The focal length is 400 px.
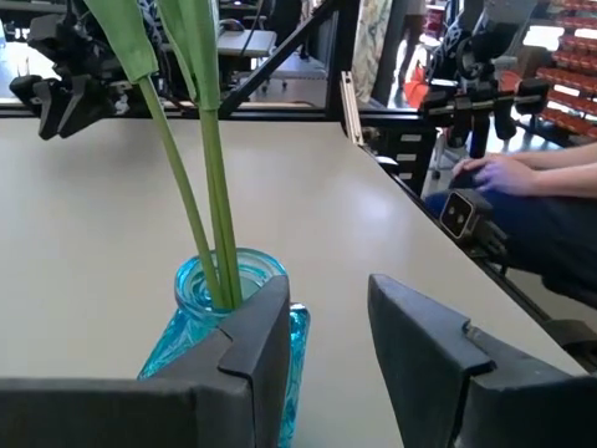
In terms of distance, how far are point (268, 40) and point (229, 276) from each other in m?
1.381

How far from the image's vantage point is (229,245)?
16.4 centimetres

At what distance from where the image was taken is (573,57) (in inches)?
141.49

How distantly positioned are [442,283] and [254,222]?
0.207 meters

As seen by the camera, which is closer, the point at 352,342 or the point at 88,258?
the point at 352,342

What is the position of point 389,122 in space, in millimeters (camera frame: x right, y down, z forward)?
(190, -211, 845)

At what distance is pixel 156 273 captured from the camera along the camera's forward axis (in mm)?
362

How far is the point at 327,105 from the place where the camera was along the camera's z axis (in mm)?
803

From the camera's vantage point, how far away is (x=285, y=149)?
0.650m

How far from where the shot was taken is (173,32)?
0.149 metres

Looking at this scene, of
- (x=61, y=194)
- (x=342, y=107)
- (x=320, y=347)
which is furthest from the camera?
(x=342, y=107)

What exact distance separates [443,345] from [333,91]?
30.48 inches

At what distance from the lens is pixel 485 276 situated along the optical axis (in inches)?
15.91

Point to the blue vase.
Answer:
(188, 332)

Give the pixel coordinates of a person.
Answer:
[586,213]

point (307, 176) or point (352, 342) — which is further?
point (307, 176)

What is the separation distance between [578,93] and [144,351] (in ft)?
14.306

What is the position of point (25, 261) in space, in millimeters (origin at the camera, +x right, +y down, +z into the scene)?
(-249, 35, 358)

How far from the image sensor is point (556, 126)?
3643 mm
